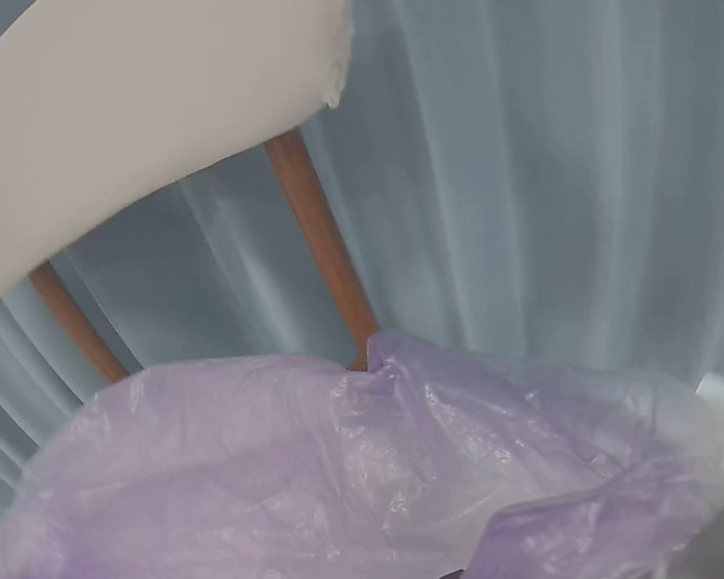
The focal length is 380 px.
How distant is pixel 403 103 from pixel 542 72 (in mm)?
138

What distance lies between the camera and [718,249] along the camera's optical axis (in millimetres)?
349

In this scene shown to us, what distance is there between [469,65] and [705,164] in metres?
0.307

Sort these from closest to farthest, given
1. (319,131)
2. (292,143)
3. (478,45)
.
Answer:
(292,143) < (478,45) < (319,131)

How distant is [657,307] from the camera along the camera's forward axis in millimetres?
458

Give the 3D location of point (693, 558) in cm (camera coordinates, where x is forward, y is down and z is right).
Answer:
(27.1, 33.5, 41.7)

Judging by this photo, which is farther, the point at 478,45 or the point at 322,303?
the point at 322,303

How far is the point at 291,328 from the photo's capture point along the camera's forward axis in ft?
1.462

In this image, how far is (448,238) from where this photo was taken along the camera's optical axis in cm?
37.2

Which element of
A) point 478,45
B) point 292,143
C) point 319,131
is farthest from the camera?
point 319,131

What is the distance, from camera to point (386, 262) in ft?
1.430

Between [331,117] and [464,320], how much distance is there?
10.18 inches

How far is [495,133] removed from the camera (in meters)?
0.367

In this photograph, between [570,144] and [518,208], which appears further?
[518,208]

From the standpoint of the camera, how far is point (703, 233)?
362 mm

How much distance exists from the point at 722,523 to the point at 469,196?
466 mm

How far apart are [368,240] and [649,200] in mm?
359

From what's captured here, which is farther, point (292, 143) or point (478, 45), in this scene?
point (478, 45)

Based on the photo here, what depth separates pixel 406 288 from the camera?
0.451m

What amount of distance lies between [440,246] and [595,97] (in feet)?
0.696

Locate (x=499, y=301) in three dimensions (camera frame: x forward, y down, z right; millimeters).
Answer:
(444, 10, 167)

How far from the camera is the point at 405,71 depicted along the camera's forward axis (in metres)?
0.308

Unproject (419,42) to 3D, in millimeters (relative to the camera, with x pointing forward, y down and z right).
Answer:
(298, -210, 37)
